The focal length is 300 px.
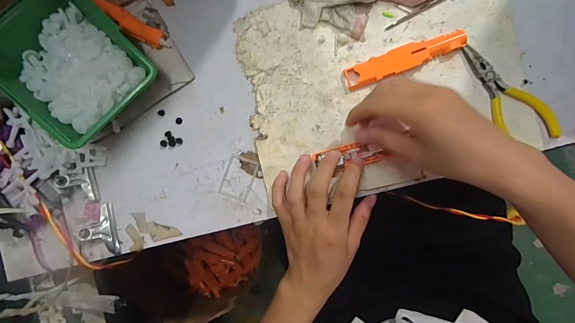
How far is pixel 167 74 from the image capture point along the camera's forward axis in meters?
0.32

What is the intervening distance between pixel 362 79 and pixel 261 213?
173 millimetres

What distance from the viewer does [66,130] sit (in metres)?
0.28

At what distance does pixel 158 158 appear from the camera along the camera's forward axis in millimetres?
325

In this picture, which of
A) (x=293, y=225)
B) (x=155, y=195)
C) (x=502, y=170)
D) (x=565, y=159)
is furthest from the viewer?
(x=565, y=159)

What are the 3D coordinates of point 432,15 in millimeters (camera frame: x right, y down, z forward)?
(146, -147, 302)

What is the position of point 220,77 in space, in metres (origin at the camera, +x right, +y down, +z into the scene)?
(-0.071, -0.089, 0.319)

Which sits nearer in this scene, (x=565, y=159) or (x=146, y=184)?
(x=146, y=184)

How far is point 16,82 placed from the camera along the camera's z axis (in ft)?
0.92

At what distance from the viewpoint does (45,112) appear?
0.28m

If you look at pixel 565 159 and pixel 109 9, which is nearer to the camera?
pixel 109 9

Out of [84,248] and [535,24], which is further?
[84,248]

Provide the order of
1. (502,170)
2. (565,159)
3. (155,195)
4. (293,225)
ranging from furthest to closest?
(565,159), (155,195), (293,225), (502,170)

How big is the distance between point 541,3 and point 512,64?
6.5 centimetres

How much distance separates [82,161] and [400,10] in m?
0.37

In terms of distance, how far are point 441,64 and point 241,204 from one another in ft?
0.82

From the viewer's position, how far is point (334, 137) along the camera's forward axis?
31.3 cm

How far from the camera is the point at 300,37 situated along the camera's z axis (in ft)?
1.03

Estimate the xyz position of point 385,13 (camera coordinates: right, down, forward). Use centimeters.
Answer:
(10.0, -15.1, 30.6)

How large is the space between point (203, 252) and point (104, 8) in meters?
0.65

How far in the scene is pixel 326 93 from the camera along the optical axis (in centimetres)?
31.3

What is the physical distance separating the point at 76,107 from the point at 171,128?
0.09m

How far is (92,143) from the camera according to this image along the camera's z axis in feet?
1.06
